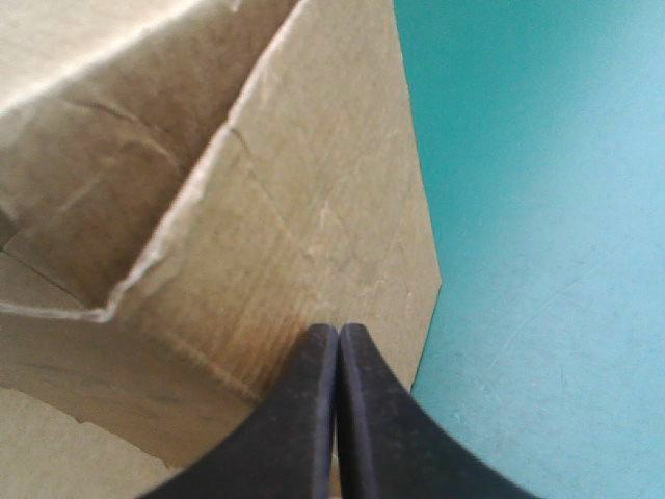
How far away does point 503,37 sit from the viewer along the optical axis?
33.9 centimetres

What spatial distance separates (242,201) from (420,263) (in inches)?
5.34

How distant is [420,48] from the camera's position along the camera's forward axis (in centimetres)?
35.2

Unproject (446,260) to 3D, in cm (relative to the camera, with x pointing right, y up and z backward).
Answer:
(6.0, -1.8, -26.7)

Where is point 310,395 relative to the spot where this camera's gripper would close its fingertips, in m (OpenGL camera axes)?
(-0.005, 0.004, 0.036)

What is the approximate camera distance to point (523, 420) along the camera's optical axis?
0.220 metres

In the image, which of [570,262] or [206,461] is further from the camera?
[570,262]

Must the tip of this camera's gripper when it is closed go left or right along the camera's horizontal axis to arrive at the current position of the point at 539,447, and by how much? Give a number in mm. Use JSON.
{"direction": "right", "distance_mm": 84}

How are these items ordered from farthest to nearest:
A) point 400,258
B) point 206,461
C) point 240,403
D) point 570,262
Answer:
1. point 570,262
2. point 400,258
3. point 240,403
4. point 206,461

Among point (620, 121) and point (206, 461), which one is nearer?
point (206, 461)

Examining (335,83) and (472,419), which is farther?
(472,419)

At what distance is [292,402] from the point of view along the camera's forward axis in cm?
8.4

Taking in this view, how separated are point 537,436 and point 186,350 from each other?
18.4cm

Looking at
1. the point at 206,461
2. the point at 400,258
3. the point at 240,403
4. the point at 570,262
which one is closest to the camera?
the point at 206,461

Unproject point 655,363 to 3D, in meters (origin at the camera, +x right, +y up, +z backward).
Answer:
(0.137, -0.058, -0.219)

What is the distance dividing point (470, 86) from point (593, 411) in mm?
199

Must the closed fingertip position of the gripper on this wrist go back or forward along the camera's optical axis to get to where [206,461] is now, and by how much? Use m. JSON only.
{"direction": "back", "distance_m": 0.055}

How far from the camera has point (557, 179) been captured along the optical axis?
27.6 cm

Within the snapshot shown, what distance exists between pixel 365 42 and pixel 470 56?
0.796 feet

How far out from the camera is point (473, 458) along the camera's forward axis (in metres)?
0.069

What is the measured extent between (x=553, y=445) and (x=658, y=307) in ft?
0.258

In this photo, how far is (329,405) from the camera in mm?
88

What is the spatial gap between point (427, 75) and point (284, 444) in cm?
30.3

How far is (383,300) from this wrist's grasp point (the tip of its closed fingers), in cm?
5.4

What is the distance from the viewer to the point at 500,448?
0.709 ft

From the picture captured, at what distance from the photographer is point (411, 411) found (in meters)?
0.083

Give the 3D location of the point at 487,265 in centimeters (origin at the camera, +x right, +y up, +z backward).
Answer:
(7.9, -2.0, -26.0)
